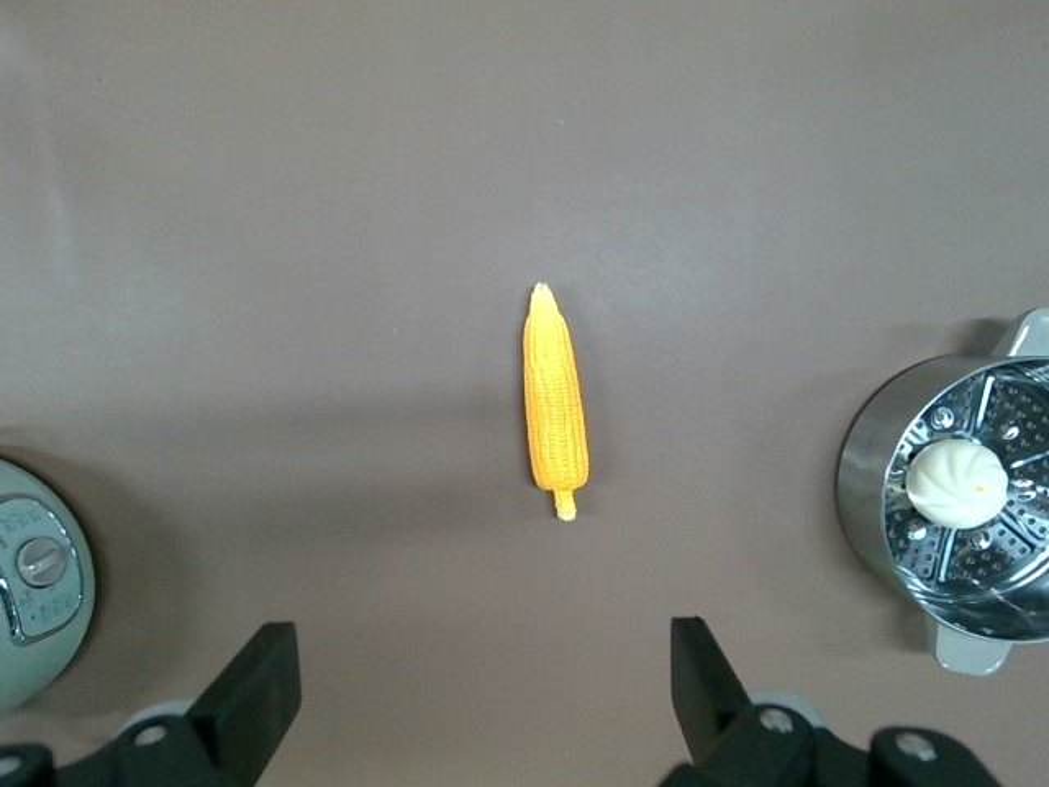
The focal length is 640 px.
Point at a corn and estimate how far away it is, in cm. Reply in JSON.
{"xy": [556, 402], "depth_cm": 53.8}
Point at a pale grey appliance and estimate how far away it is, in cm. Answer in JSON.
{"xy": [33, 582], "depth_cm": 50.5}
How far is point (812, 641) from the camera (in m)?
0.599
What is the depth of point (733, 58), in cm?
54.3
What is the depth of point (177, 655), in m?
0.609
